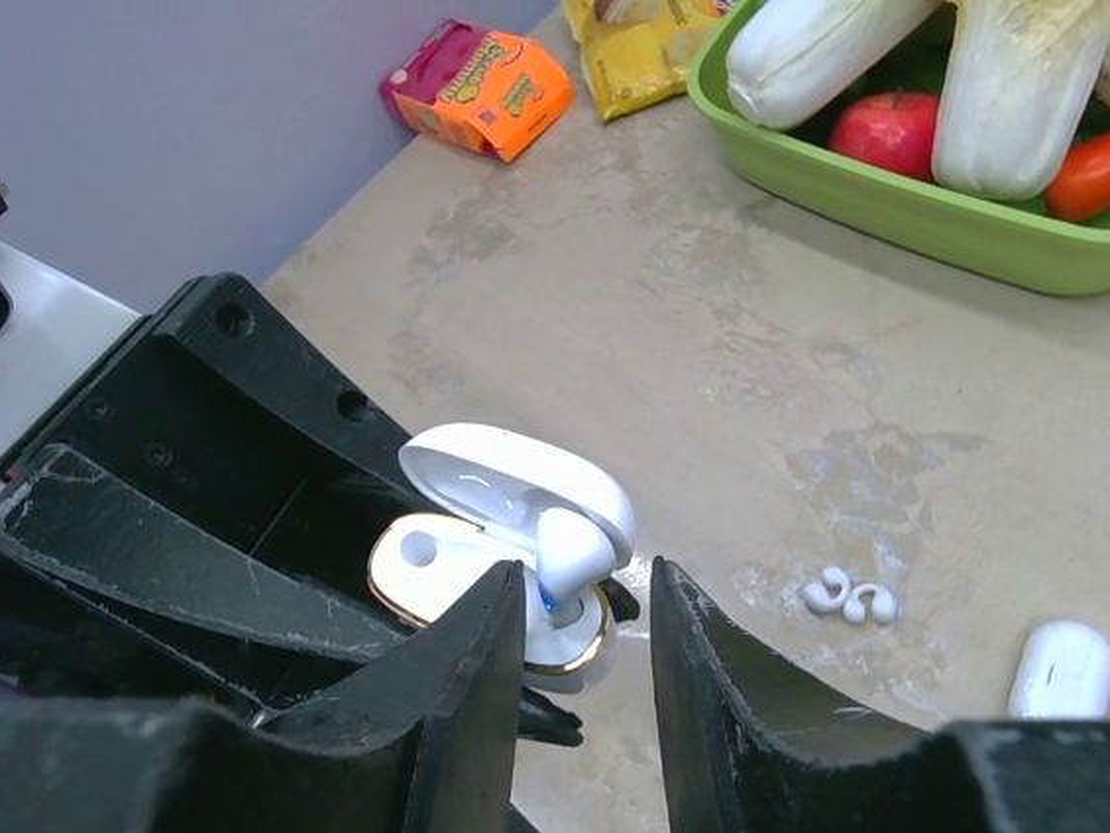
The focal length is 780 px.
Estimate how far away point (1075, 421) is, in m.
0.45
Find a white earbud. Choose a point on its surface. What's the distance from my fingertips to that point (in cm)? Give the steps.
Where the fingertips would meet: pixel (583, 576), depth ≈ 14.9 cm
White earbud: pixel (572, 549), depth ≈ 14.6 cm
Forward = object depth - fingertip depth = 14.6 - 14.9 = -0.3 cm
Right of the fingertips ≈ -0.2 cm
Down from the fingertips ≈ -0.6 cm
Distance = sqrt(forward^2 + right^2 + down^2) = sqrt((-0.3)^2 + (-0.2)^2 + (-0.6)^2) = 0.7 cm
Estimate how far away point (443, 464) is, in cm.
15.8
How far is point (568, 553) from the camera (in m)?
0.14
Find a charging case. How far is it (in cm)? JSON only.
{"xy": [490, 476], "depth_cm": 15.2}
